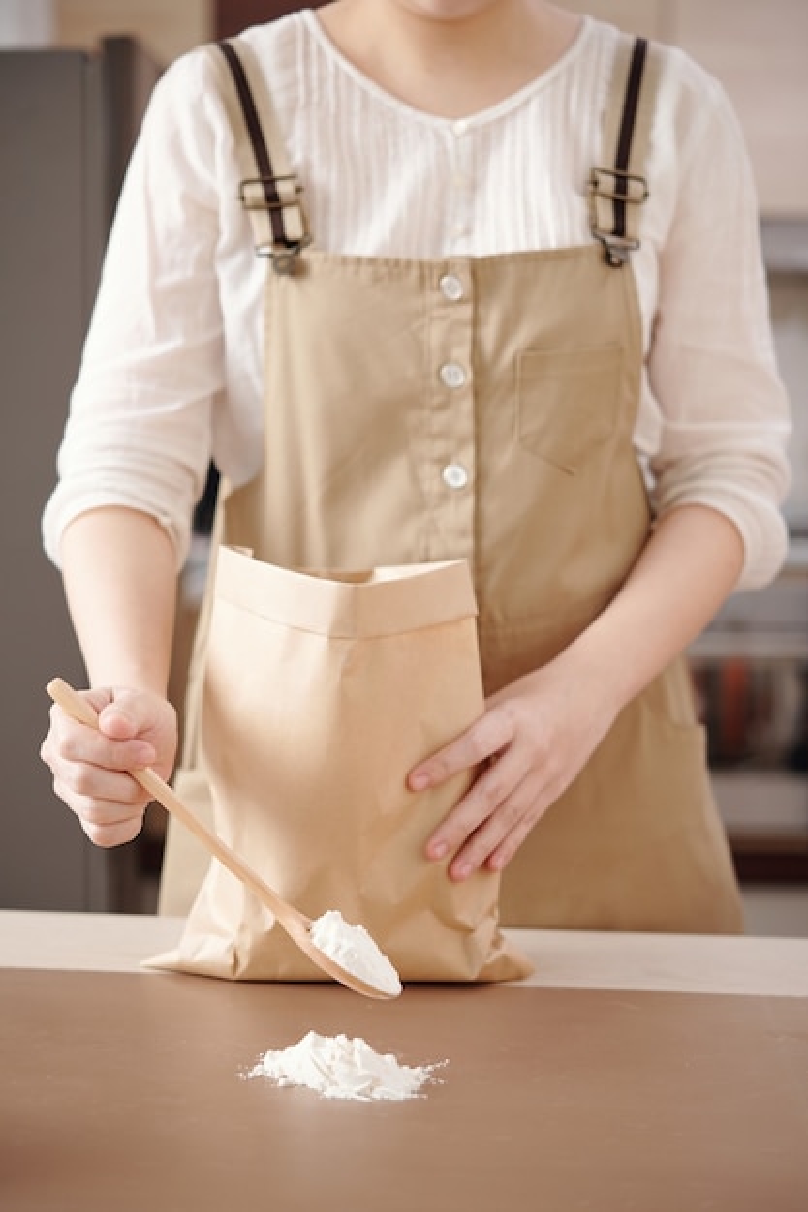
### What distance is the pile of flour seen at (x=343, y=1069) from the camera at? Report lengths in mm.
1417

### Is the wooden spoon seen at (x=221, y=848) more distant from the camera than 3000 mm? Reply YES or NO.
NO

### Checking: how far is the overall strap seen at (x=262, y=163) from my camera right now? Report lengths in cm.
179.2

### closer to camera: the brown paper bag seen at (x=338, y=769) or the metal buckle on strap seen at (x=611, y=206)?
brown paper bag

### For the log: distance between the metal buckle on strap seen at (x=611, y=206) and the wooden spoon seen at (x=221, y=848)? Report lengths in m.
0.572

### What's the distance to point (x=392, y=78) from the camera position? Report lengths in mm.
1847

